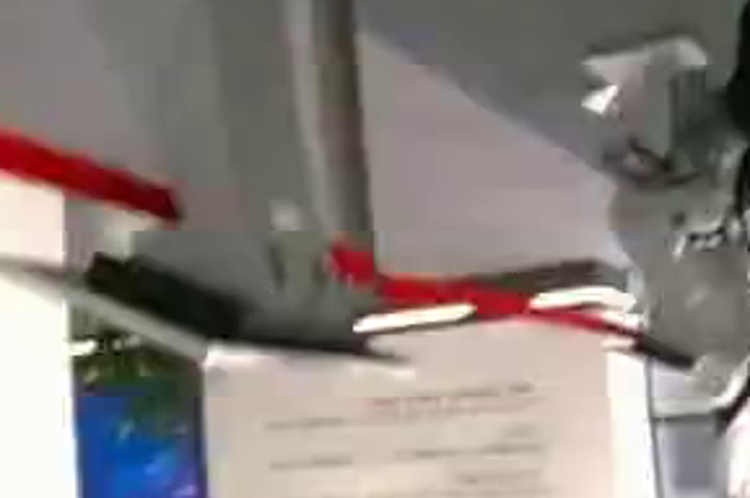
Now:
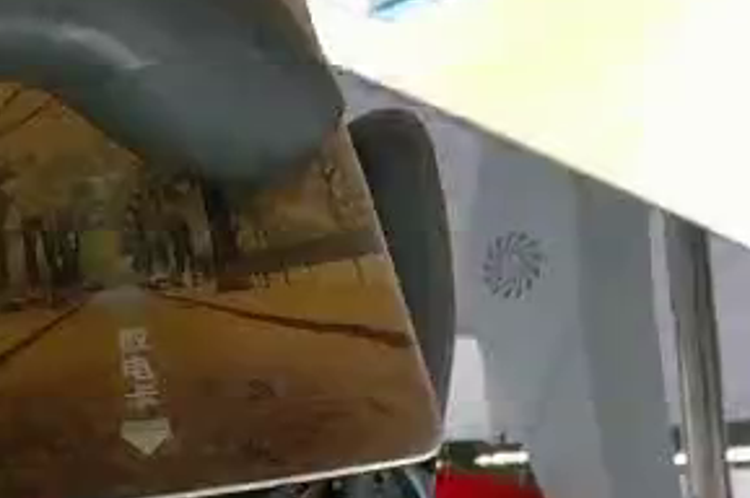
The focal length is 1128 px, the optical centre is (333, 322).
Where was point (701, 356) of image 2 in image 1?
[344, 103]
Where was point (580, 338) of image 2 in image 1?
[202, 12]
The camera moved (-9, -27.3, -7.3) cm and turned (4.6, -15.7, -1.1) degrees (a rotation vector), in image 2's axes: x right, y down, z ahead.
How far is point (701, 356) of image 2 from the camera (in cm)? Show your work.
Same point in image 1: (344, 103)
Lens distortion: small
Corrected for the turn = (344, 103) rotated by (-4.6, 15.7, 1.1) degrees = (663, 192)
Parallax in y = 192 - 356 = -164 px
Pixels from centre = 192 - 322 = -130 px
Depth = (focal length × move down - pixels from centre × move ahead) / parallax = (1128 × (-27.3) - (-130) × (-7.3)) / (-164) = (-30794.4 - 949) / (-164) = -31743.4 / (-164) = 193.6 cm
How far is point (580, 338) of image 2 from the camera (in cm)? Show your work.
Same point in image 1: (202, 12)
Lens distortion: small
Corrected for the turn = (202, 12) rotated by (-4.6, 15.7, 1.1) degrees = (518, 107)
Parallax in y = 107 - 338 = -231 px
Pixels from centre = 107 - 322 = -215 px
Depth = (focal length × move down - pixels from centre × move ahead) / parallax = (1128 × (-27.3) - (-215) × (-7.3)) / (-231) = (-30794.4 - 1569.5) / (-231) = -32363.9 / (-231) = 140.1 cm
